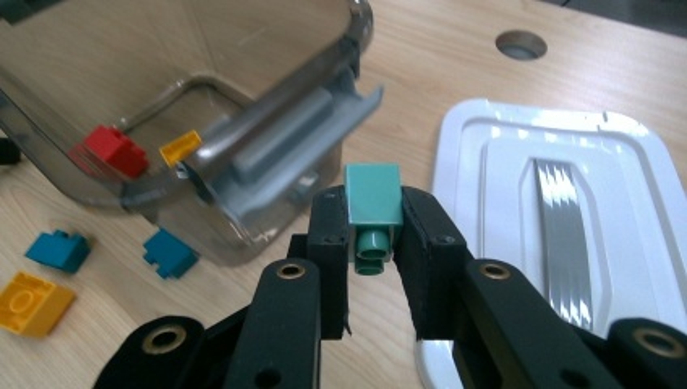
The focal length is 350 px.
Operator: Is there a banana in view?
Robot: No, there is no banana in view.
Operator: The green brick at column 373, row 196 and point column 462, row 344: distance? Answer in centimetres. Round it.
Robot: They're about 4cm apart.
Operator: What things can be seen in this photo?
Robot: Toy bricks, a see-through container, a white tray or lid, and a black gripper
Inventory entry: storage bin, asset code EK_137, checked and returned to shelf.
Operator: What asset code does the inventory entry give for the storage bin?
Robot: EK_137
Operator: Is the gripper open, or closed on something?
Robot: It is closed on a small block.
